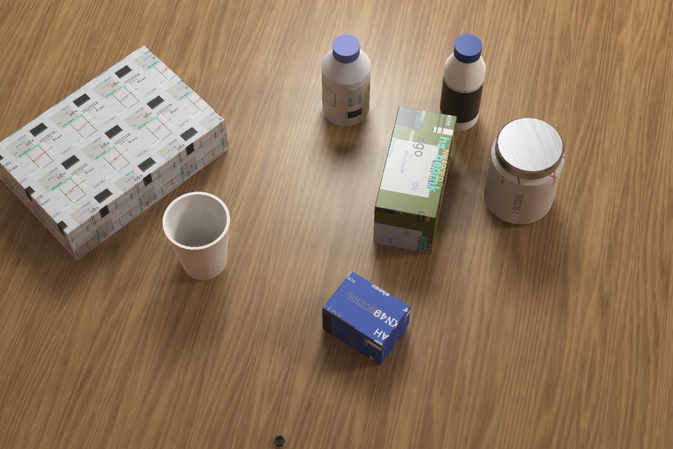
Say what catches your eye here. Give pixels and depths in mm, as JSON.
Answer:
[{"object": "box", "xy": [366, 318], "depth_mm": 1217}]

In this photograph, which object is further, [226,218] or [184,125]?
[184,125]

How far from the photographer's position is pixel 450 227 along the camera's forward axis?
4.355 ft

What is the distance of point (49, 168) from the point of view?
1.300 metres

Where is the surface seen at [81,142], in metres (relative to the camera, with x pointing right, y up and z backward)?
(-0.279, 0.090, -1.317)

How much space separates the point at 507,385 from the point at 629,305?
16.5 cm

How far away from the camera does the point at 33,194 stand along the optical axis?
4.210 ft

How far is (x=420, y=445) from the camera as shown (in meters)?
1.199

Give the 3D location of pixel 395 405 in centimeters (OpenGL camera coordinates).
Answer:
(6.0, -18.3, -122.1)

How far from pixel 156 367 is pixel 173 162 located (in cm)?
22.8

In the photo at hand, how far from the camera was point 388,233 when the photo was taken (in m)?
1.294

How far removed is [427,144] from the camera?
1.293 m

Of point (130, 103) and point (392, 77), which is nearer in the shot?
point (130, 103)

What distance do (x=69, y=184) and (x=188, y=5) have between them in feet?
1.059

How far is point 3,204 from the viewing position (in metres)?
1.345

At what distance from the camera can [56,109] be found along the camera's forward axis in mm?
1341

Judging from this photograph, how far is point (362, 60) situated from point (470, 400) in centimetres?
39.1
